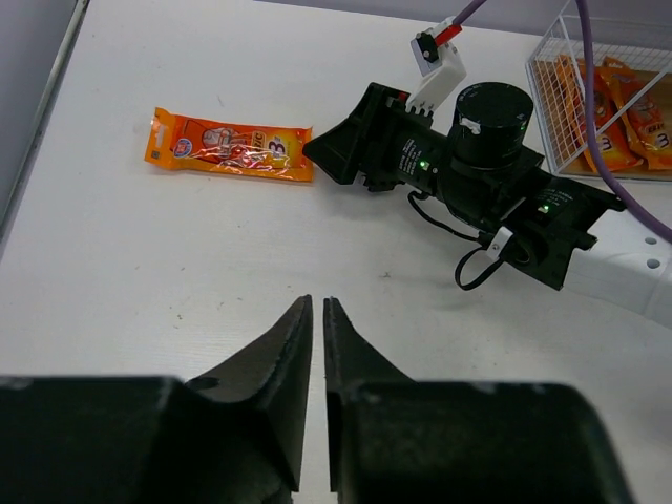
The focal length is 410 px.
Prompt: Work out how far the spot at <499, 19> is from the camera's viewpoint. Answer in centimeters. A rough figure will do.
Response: About 62cm

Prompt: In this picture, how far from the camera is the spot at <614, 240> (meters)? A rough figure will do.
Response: About 0.29m

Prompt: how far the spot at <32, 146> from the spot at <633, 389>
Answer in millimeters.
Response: About 720mm

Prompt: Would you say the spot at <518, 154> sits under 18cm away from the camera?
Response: No

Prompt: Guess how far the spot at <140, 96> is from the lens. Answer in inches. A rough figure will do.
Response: About 20in

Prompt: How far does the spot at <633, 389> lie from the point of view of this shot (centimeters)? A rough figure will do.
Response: About 44cm

